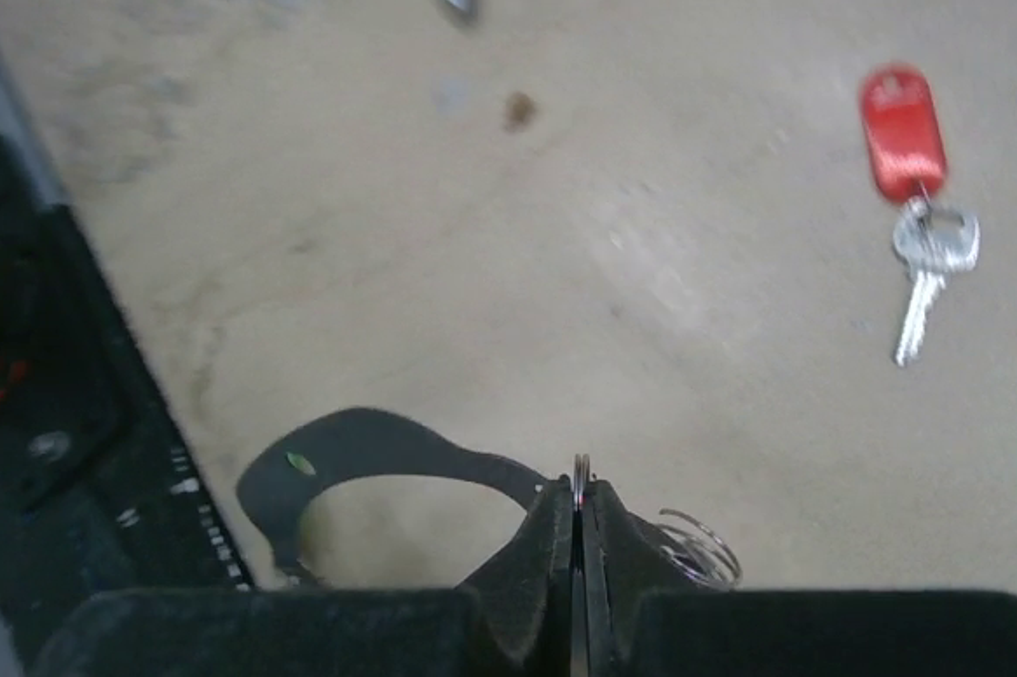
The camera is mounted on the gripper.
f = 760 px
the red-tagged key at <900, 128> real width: 24 mm
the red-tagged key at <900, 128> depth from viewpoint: 256 mm
